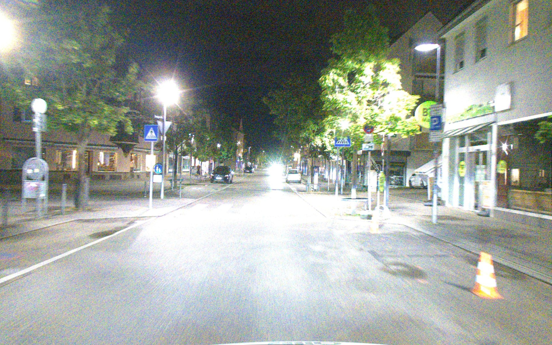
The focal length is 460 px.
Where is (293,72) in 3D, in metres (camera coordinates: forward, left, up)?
(34.83, -1.01, 6.92)

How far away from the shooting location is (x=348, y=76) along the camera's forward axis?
16081mm

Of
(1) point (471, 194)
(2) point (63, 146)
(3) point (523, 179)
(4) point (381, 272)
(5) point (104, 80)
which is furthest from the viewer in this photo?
(2) point (63, 146)

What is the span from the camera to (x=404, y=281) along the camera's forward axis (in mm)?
6580

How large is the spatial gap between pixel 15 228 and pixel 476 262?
33.7 feet

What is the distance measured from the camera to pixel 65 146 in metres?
41.0

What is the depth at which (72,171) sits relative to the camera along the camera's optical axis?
4187 centimetres

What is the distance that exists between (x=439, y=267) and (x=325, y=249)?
2.39 metres

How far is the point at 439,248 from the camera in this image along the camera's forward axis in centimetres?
941

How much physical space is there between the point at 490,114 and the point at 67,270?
45.7 feet

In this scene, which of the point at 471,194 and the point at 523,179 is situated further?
the point at 523,179

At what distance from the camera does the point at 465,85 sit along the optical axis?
58.7ft

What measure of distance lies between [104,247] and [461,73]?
48.6ft

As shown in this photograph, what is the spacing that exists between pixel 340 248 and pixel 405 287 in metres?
3.08

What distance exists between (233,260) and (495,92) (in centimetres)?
1160

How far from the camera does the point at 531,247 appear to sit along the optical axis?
9.33 metres

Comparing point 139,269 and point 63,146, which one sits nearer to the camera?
point 139,269

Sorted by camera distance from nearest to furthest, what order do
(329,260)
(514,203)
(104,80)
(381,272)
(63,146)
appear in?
1. (381,272)
2. (329,260)
3. (514,203)
4. (104,80)
5. (63,146)

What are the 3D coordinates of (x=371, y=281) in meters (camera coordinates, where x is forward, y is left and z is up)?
(6.64, -1.30, -1.52)

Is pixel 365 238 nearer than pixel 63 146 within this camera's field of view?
Yes

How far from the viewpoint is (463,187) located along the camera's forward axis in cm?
1942

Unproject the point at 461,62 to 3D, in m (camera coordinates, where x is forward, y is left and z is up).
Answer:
(18.60, -7.25, 4.10)

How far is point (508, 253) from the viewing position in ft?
28.5
